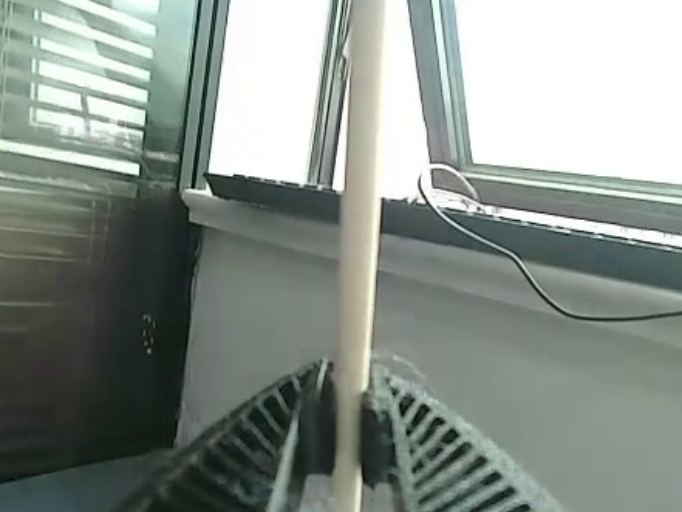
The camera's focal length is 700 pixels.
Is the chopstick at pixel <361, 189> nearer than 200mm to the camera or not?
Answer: yes
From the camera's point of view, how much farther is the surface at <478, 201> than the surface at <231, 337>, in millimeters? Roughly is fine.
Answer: Close to 225mm.
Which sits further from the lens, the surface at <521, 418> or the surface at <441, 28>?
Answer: The surface at <441, 28> sits farther back.
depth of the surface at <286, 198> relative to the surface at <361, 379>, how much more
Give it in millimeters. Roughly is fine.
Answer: 431mm behind.
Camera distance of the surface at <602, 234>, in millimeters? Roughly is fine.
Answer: Somewhere near 400mm.
